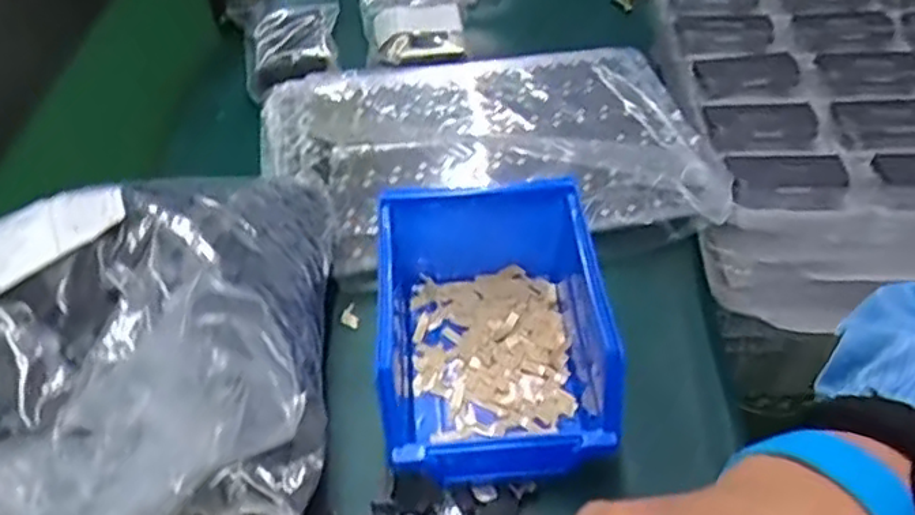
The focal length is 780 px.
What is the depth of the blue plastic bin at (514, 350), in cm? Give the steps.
Endpoints: (500, 186), (500, 482)
Actual size ≈ 14.9 cm
Size in pixels = 482 - 186 = 296 px
Distance = focal length * actual size / size in pixels = 780 * 14.9 / 296 = 39.3 cm
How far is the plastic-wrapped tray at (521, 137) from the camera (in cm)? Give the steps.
Endpoints: (261, 171), (686, 123)
Actual size ≈ 28.0 cm
Size in pixels = sqrt((686 - 261)^2 + (171 - 123)^2) = 428 px
Distance = focal length * actual size / size in pixels = 780 * 28.0 / 428 = 51.0 cm
